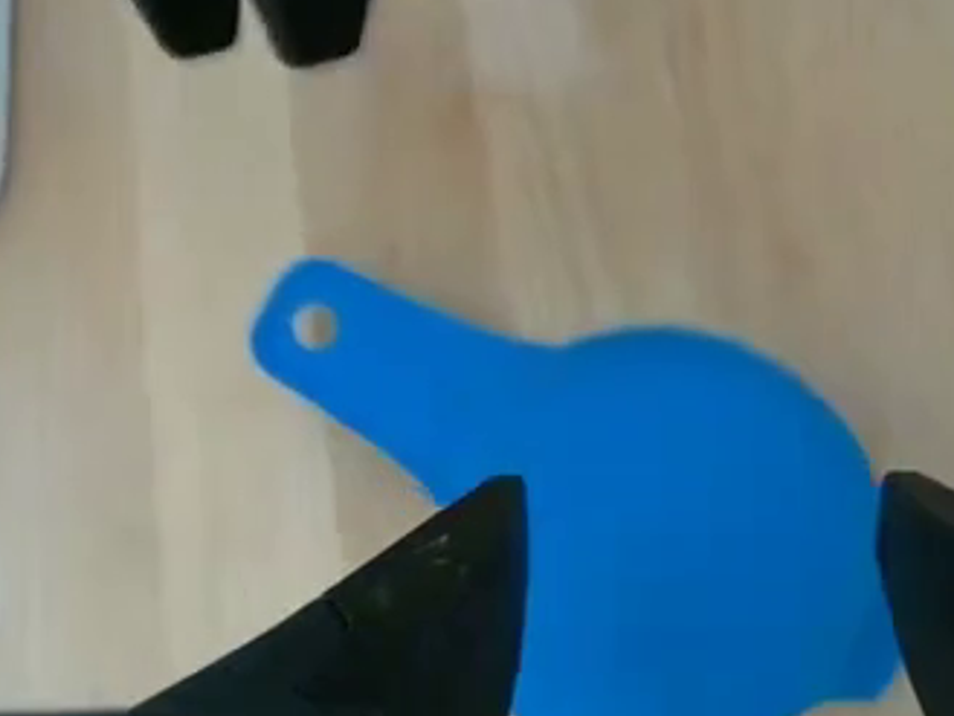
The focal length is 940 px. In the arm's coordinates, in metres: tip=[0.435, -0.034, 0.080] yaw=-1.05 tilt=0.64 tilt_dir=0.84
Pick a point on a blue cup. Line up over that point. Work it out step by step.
Blue cup: at (645, 534)
Going straight down, the gripper lands at: (743, 550)
Offset right in the image ≈ -0.015 m
Offset up in the image ≈ 0.003 m
Image right, in the arm's axes = (cos(yaw), sin(yaw)) = (cos(-1.05), sin(-1.05)) = (0.498, -0.867)
Image up, in the arm's axes = (-sin(yaw), cos(yaw)) = (0.867, 0.498)
Move = offset right × image right + offset up × image up = -0.015 × (0.498, -0.867) + 0.003 × (0.867, 0.498) = (-0.005, 0.014) m
New position = tip + move = (0.435, -0.034) + (-0.005, 0.014) = (0.430, -0.020) m
Length of the move = √((-0.005)² + 0.014²) = 0.015 m
Lined up already (within 0.02 m)? 0.015 < 0.02, so yes
